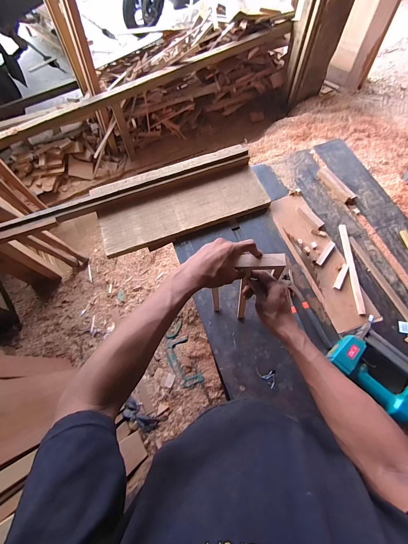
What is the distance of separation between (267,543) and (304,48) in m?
2.433

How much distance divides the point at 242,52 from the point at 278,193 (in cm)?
157.1

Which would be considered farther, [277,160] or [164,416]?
[164,416]

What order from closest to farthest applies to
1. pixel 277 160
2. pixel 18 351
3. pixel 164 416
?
pixel 277 160, pixel 164 416, pixel 18 351

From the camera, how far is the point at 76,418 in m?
0.289

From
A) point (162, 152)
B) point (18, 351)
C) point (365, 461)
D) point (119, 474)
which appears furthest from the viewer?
point (162, 152)

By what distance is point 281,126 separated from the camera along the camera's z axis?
6.649 feet

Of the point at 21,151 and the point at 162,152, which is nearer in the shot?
the point at 21,151

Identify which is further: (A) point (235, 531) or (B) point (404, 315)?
(B) point (404, 315)

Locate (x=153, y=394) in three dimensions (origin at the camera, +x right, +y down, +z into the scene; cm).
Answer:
(-24.5, 59.8, 132.7)

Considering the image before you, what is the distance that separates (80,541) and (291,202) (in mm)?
891

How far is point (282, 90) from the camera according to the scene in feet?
6.885

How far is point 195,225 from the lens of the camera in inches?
33.04

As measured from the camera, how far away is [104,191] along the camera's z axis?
0.867 m

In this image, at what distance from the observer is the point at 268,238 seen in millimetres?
857

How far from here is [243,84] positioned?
79.76 inches

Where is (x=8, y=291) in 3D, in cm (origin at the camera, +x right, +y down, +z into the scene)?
(-121.3, 11.9, 168.6)

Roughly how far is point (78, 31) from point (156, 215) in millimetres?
1214

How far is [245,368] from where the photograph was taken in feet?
2.283

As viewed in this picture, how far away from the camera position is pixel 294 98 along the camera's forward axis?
212.2 centimetres

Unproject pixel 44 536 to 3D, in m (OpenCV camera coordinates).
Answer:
(-0.119, 0.197, 0.203)

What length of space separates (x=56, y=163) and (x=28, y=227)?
45.73 inches

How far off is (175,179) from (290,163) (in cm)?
42.2
